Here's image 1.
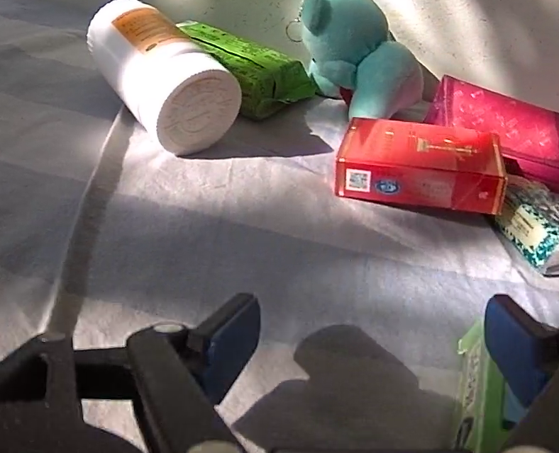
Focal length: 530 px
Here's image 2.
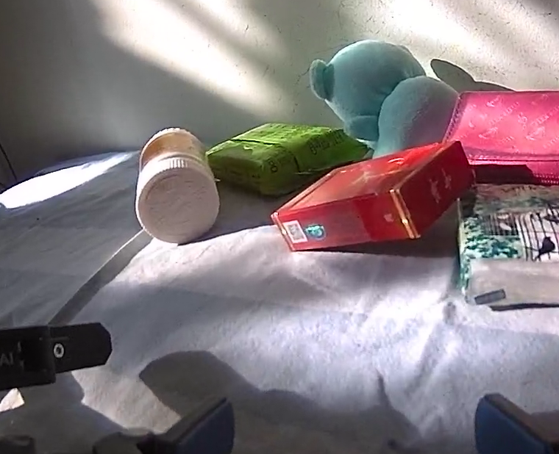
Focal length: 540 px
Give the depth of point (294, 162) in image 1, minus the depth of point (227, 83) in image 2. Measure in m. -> -0.219 m
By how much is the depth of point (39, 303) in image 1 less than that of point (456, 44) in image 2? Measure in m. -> 0.212 m
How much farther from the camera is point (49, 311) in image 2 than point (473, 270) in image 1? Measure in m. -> 0.059 m
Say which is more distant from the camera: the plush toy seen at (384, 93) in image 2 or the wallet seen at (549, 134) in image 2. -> the plush toy
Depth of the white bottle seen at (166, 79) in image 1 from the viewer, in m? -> 0.243 m
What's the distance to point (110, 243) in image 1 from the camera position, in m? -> 0.207 m
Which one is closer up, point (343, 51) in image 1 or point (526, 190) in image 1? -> point (526, 190) in image 1
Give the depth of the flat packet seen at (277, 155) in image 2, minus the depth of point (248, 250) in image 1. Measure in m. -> 0.144 m
